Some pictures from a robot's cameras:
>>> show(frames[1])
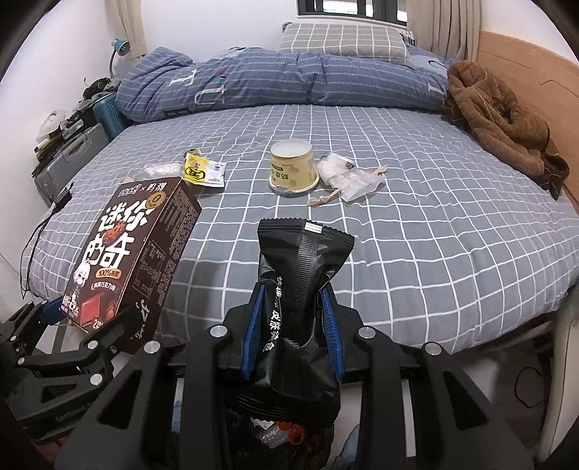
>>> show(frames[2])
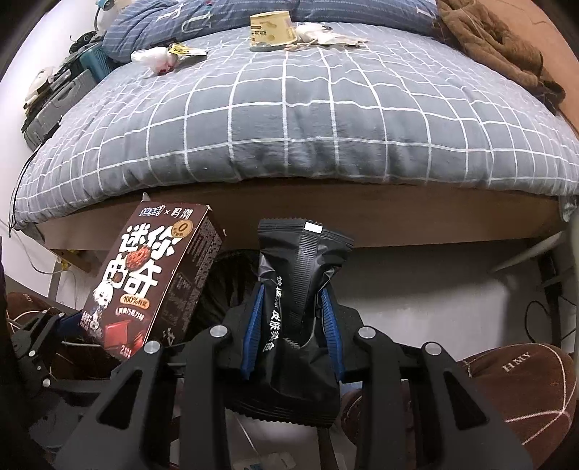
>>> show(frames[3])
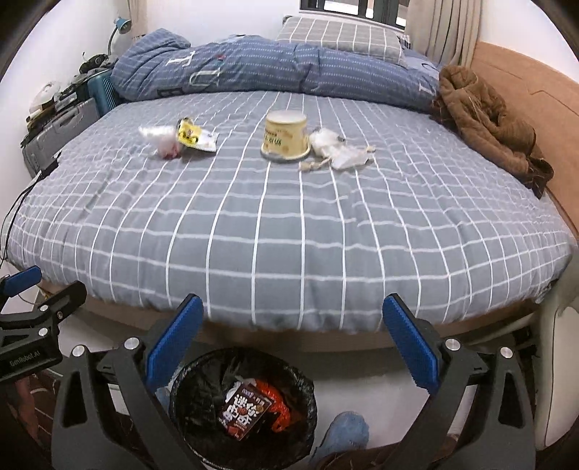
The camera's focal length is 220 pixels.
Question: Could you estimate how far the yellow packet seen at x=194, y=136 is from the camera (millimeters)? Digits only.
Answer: 360

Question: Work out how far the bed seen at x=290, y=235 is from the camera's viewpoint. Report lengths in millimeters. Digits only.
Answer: 237

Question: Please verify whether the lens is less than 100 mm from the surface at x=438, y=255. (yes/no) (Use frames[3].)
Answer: No

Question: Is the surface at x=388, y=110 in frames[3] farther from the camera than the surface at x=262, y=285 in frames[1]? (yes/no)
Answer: Yes

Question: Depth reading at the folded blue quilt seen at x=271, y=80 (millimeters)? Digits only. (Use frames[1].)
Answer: 686

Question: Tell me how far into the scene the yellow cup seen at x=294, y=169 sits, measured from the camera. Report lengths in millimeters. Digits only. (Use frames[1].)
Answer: 326

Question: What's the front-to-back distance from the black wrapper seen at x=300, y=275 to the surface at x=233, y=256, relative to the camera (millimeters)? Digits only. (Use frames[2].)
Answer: 277

